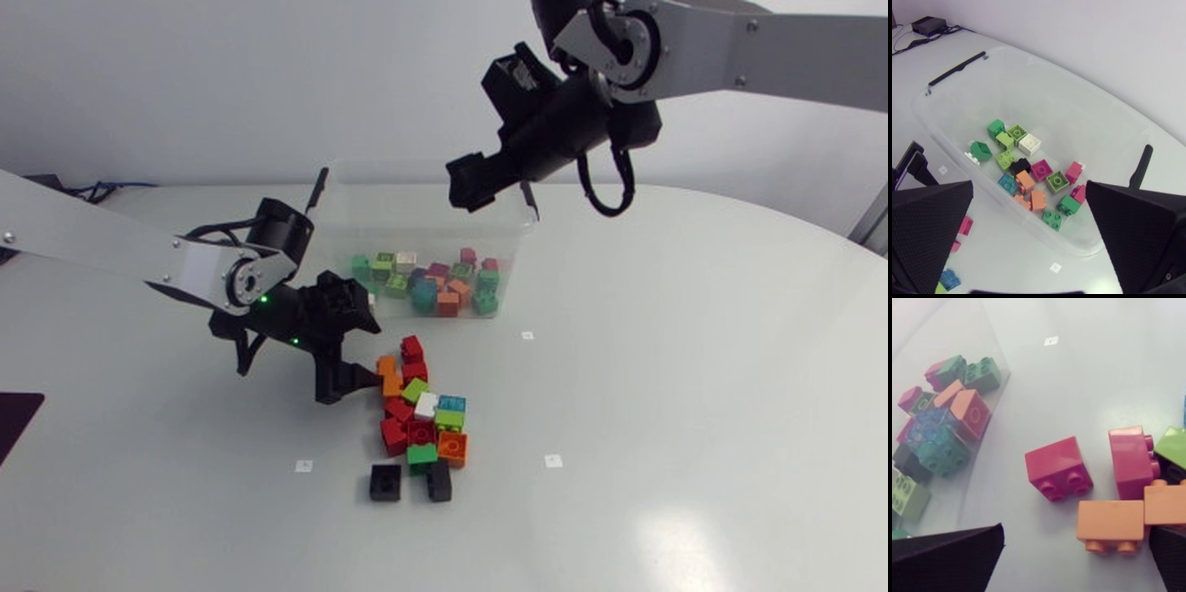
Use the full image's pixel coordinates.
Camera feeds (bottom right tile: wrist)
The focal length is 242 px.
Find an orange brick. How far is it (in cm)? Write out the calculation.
Pixel: (1110, 525)
Edges: (1076, 526), (1143, 526)
Size in the image = 1143 − 1076 = 67 px
Physical size ≈ 3.1 cm
Depth = focal length × physical size ÷ size in the image = 242 × 3.1 ÷ 67 = 11.2 cm
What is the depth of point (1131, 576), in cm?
12.3
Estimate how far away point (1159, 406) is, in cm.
16.8
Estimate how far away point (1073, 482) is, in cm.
13.4
